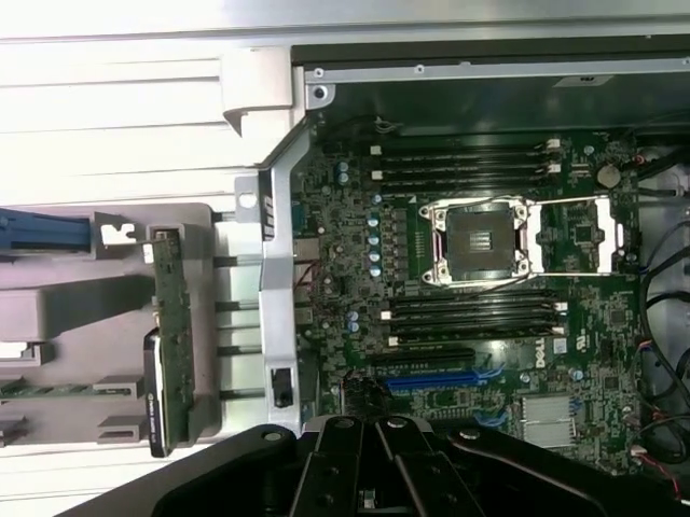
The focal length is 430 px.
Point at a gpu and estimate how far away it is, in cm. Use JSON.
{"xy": [168, 346], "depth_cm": 30.3}
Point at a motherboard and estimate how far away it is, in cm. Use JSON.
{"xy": [474, 280], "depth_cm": 36.2}
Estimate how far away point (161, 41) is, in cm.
36.8
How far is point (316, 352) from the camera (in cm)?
35.7
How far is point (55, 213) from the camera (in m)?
0.358
